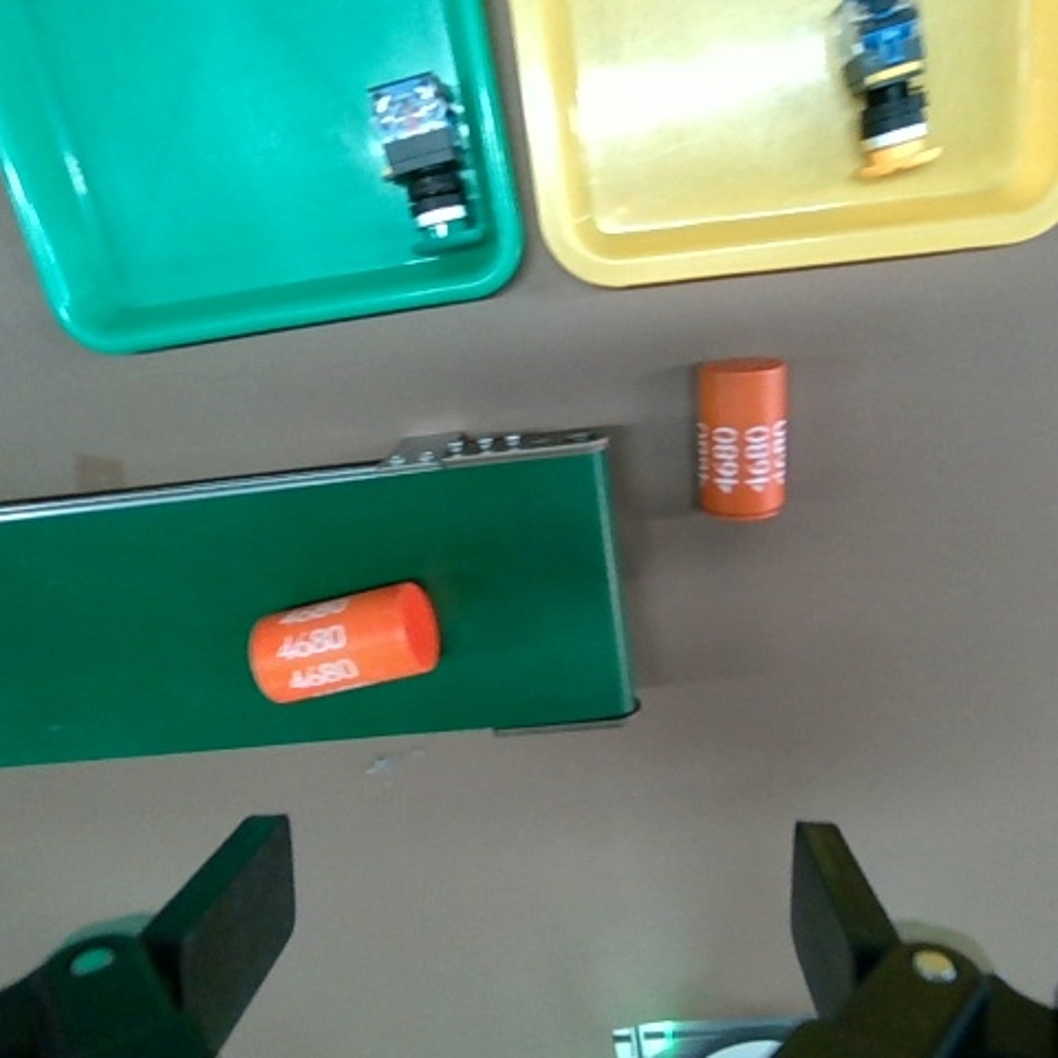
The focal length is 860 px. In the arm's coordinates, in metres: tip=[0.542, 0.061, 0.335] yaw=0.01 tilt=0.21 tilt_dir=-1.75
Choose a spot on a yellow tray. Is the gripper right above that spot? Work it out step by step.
Yellow tray: pixel (693, 122)
Spot straight below the gripper: (602, 474)
Error right in the picture ~ 0.046 m
Error up in the picture ~ 0.168 m
Picture right, in the arm's axes = (cos(yaw), sin(yaw)) = (cos(0.01), sin(0.01)) = (1.000, 0.010)
Picture up, in the arm's axes = (-sin(yaw), cos(yaw)) = (-0.010, 1.000)
Move = error right * picture right + error up * picture up = 0.046 * (1.000, 0.010) + 0.168 * (-0.010, 1.000) = (0.044, 0.168) m
Goal = tip + move = (0.542, 0.061) + (0.044, 0.168) = (0.586, 0.229) m
Length of the move = sqrt(0.044**2 + 0.168**2) = 0.174 m
Lined up (within 0.02 m)? 0.174 >= 0.02, so no
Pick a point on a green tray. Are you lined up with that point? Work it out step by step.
Green tray: pixel (188, 155)
Spot straight below the gripper: (602, 474)
Error right in the picture ~ -0.214 m
Error up in the picture ~ 0.156 m
Picture right, in the arm's axes = (cos(yaw), sin(yaw)) = (cos(0.01), sin(0.01)) = (1.000, 0.010)
Picture up, in the arm's axes = (-sin(yaw), cos(yaw)) = (-0.010, 1.000)
Move = error right * picture right + error up * picture up = -0.214 * (1.000, 0.010) + 0.156 * (-0.010, 1.000) = (-0.216, 0.154) m
Goal = tip + move = (0.542, 0.061) + (-0.216, 0.154) = (0.326, 0.215) m
Length of the move = sqrt((-0.216)**2 + 0.154**2) = 0.265 m
Lined up (within 0.02 m)? 0.265 >= 0.02, so no
